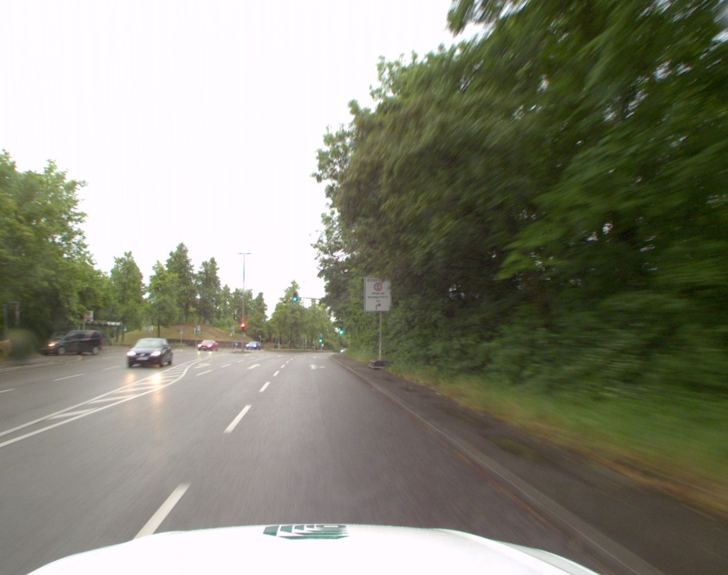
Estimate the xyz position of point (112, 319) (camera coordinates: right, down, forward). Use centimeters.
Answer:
(-3112, 381, 5869)

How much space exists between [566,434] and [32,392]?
1267 cm

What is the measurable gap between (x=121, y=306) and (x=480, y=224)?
2435 inches

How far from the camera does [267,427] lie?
26.3 ft

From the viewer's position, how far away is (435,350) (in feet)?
52.8

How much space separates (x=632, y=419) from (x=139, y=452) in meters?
6.34

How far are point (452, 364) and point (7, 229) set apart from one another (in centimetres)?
2550

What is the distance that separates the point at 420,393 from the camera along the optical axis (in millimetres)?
12375

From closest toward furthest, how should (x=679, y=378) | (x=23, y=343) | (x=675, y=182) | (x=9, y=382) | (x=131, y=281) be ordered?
1. (x=679, y=378)
2. (x=675, y=182)
3. (x=9, y=382)
4. (x=23, y=343)
5. (x=131, y=281)

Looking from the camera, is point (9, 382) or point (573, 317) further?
point (9, 382)

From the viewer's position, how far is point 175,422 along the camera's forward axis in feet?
27.1

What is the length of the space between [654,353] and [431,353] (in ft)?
26.3

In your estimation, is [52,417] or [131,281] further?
[131,281]

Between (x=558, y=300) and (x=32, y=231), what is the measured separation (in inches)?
1061

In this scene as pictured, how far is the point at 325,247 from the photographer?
20.3 meters

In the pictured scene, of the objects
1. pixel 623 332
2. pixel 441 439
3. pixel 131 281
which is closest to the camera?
pixel 441 439

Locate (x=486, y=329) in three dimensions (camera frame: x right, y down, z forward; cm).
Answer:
(340, 123, 1511)

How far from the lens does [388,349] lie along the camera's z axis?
26.9m

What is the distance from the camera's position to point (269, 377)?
17456 millimetres

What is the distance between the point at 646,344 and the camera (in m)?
9.10

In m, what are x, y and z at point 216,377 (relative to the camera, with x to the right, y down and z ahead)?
(-5.47, 3.25, 17.78)

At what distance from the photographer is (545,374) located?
959 centimetres
